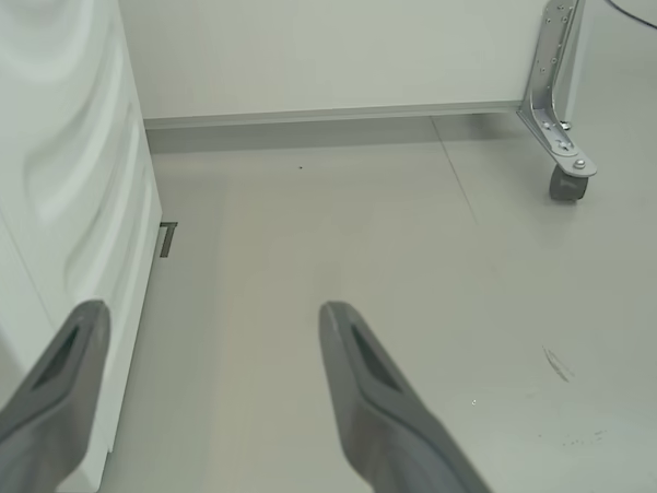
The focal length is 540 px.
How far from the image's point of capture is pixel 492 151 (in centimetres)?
97.3

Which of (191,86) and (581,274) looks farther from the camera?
(191,86)

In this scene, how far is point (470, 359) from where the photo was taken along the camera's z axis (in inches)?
24.70

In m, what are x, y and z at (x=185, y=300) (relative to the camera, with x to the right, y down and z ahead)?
(-0.186, 0.068, 0.683)

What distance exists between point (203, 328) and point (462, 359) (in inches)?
11.60

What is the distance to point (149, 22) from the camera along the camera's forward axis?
0.791 meters

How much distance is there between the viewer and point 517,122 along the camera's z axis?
1.048 m

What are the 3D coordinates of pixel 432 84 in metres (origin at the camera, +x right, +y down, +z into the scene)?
(0.146, -0.241, 0.911)

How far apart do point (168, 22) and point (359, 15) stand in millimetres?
271

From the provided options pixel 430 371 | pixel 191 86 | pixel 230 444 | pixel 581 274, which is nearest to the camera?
pixel 230 444

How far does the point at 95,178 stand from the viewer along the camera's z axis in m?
0.483

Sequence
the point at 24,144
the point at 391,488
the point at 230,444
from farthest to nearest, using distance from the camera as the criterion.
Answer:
1. the point at 230,444
2. the point at 24,144
3. the point at 391,488

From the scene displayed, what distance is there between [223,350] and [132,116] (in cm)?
31.2

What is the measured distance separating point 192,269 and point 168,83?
319 mm

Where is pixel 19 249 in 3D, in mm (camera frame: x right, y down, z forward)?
(-197, -1, 314)

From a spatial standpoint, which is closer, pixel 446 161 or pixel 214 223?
pixel 214 223

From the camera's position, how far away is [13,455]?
6.3 cm

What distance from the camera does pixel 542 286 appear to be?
0.722 metres

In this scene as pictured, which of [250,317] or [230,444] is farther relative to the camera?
[250,317]

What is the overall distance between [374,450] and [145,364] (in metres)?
0.564

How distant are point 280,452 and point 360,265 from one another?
0.982ft

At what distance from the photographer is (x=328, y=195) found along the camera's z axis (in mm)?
877

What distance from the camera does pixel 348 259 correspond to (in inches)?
29.81
